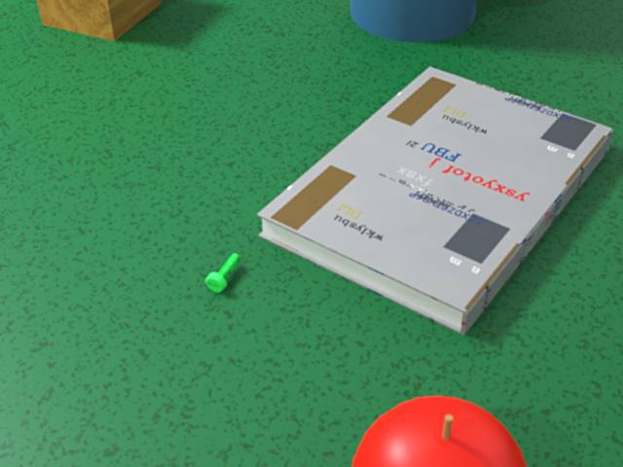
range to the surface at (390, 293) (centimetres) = 42
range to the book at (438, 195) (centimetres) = 45
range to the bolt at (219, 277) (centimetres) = 42
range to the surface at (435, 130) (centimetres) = 49
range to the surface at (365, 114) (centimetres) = 53
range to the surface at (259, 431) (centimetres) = 36
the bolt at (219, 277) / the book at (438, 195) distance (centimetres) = 12
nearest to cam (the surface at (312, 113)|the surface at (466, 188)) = surface at (466, 188)
